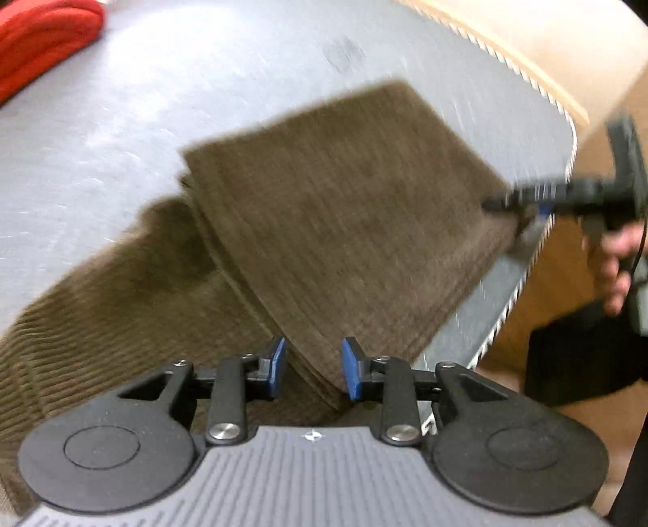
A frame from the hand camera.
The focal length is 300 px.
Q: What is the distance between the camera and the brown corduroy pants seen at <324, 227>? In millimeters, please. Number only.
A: 234
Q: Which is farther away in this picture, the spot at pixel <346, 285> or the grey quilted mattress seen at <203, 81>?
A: grey quilted mattress seen at <203, 81>
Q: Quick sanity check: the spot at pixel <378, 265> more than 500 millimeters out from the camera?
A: No.
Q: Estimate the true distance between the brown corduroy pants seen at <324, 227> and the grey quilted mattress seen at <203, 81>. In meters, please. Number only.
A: 0.298
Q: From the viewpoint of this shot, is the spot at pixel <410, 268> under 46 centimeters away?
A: Yes.
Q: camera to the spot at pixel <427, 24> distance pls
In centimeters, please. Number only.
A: 53.0
